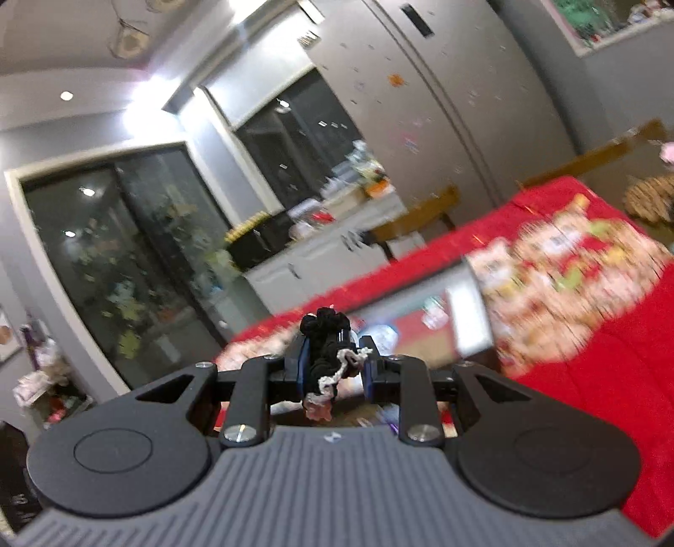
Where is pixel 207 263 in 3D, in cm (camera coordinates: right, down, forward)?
(-97.3, -3.2, 230.9)

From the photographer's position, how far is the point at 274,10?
1817 millimetres

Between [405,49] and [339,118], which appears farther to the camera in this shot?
[339,118]

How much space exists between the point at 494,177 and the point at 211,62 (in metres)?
2.357

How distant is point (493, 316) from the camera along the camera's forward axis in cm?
32.4

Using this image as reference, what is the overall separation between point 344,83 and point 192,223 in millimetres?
1635

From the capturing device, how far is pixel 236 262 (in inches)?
93.51

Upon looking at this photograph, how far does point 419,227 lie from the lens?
1192 mm

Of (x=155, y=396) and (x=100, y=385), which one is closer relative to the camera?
(x=155, y=396)

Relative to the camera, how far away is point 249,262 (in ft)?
7.657

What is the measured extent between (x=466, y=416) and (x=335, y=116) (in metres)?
2.396

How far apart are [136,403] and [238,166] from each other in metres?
2.686

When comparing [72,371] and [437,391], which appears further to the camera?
[72,371]

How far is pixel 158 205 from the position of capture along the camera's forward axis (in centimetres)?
206.6

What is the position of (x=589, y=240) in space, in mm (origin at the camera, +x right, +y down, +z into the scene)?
(322, -34, 297)

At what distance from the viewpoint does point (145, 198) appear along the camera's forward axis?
1975 millimetres

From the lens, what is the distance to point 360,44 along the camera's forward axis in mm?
1208
